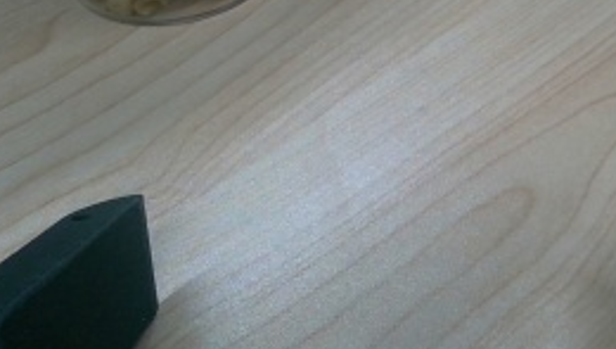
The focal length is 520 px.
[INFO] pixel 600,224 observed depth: 4 inches.
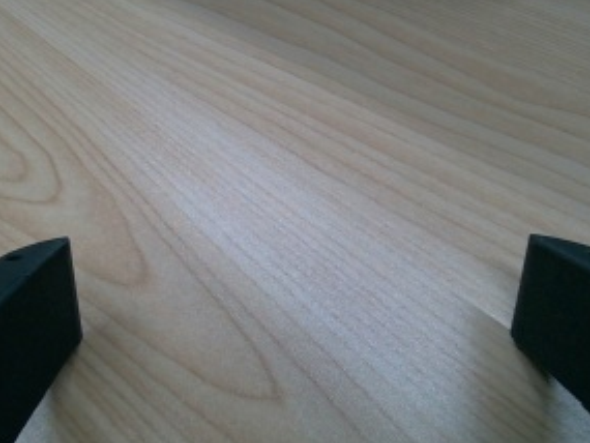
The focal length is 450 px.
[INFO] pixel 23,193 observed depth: 6 inches.
